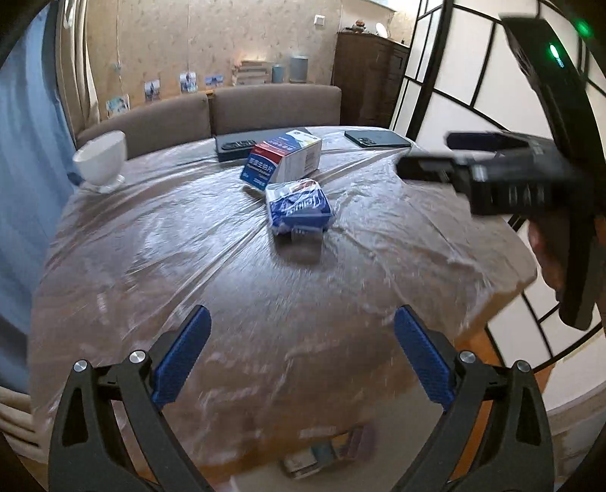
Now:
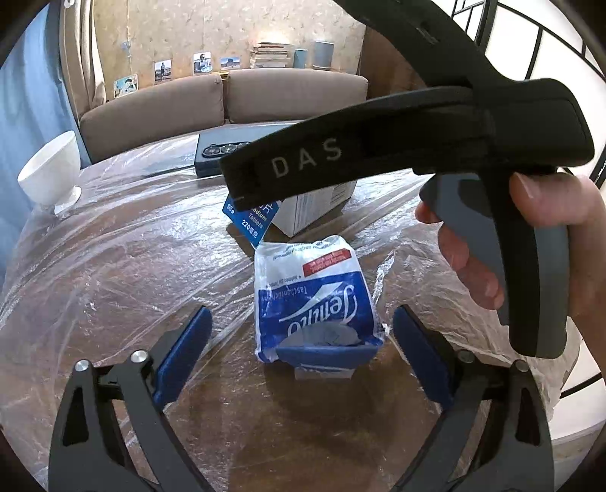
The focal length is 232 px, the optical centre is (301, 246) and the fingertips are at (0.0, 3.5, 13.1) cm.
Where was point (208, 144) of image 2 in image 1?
[224, 142]
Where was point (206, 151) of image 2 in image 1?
[224, 146]
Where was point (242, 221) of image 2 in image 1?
[253, 179]
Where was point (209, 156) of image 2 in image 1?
[227, 149]
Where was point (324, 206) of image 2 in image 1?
[300, 173]
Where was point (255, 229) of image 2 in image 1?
[263, 182]
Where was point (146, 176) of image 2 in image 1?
[179, 164]
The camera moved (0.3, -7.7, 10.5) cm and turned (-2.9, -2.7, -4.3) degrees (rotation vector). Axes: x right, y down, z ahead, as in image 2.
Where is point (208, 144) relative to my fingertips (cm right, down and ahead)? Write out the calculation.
Match in image 1: (224, 142)
Lens distortion: large, but it has little effect on this depth
Corrected for the turn = (224, 142) rotated by (2.9, 2.7, 4.3) degrees = (243, 124)
Shift in x = 243 − 208 = 35 px
Pixels from centre = 243 − 301 = -58 px
Depth = (focal length × move right − pixels from centre × move ahead) ÷ shift = (232 × 0.3 − (-58) × 10.5) ÷ 35 = (69.6 − (-609)) ÷ 35 = 678.6 ÷ 35 = 19.4 cm
Right of the camera ≈ -8.8 cm
Down from the camera ≈ -9.8 cm
Offset = (right, down, depth) − fingertips = (-8.8, -9.8, 19.4) − (0.0, 3.5, 13.1) = (-8.8, -13.3, 6.3) cm
Between the fingers? no
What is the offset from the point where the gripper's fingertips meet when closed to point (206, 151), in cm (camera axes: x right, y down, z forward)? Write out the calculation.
Match in image 1: (224, 146)
Lens distortion: large, but it has little effect on this depth
Corrected for the turn = (224, 146) rotated by (2.9, 2.7, 4.3) degrees = (242, 128)
Shift in x = 242 − 206 = 36 px
Pixels from centre = 242 − 301 = -59 px
Depth = (focal length × move right − pixels from centre × move ahead) ÷ shift = (232 × 0.3 − (-59) × 10.5) ÷ 36 = (69.6 − (-619.5)) ÷ 36 = 689.1 ÷ 36 = 19.1 cm
Right of the camera ≈ -8.9 cm
Down from the camera ≈ -9.0 cm
Offset = (right, down, depth) − fingertips = (-8.9, -9.0, 19.1) − (0.0, 3.5, 13.1) = (-8.9, -12.5, 6.0) cm
Between the fingers? no
